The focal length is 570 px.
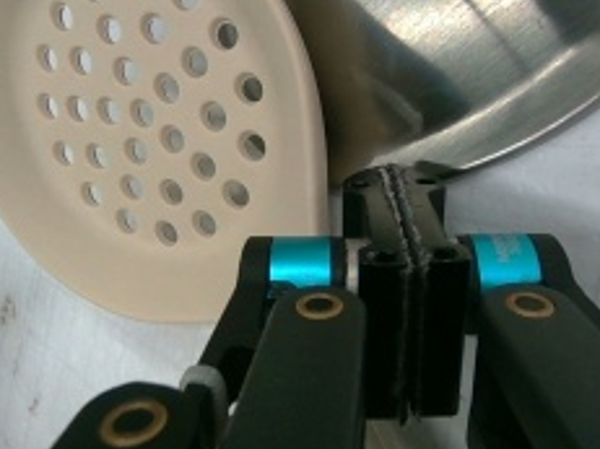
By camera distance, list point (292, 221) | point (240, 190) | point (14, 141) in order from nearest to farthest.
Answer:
1. point (292, 221)
2. point (240, 190)
3. point (14, 141)

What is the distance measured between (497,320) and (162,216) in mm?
98

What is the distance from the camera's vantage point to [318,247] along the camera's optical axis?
84mm

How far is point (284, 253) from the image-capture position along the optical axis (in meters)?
0.084

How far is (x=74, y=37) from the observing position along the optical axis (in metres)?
0.129

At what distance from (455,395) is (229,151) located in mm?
70

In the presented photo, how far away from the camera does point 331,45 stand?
0.388 feet

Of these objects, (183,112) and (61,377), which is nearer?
(183,112)

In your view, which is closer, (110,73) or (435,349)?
(435,349)

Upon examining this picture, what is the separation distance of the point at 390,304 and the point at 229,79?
71 millimetres

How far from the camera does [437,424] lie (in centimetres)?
9.8

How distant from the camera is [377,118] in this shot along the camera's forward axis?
0.109 m

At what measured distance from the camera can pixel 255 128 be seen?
0.116 m

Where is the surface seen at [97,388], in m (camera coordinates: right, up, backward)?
(-0.067, -0.054, -0.193)

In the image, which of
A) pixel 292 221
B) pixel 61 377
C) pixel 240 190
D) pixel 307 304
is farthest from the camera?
pixel 61 377

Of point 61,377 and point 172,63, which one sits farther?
point 61,377

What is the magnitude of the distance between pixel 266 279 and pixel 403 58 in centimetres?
5.2

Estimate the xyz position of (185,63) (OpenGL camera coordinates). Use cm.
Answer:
(-2.6, 3.6, -12.7)

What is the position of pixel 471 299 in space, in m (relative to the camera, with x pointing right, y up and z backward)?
(0.023, -0.010, -0.074)

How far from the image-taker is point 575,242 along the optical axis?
8.5 centimetres

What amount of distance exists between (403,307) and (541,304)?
0.017 metres

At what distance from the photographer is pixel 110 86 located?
13.0 centimetres

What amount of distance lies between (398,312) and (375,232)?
0.012 m
